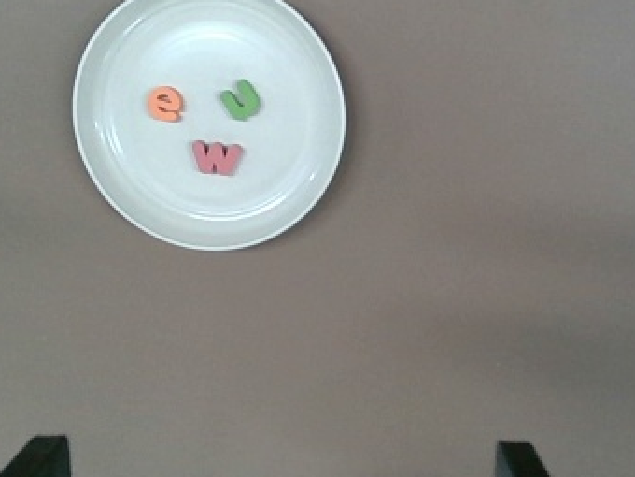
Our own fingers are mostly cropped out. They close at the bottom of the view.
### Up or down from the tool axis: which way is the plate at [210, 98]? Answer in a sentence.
To aim directly at the plate at [210, 98], the end effector must shift, in its own frame, up.

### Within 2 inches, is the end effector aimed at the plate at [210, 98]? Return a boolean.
false

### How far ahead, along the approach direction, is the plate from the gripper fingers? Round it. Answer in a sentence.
The gripper's remaining advance to be level with the plate is 15 inches.

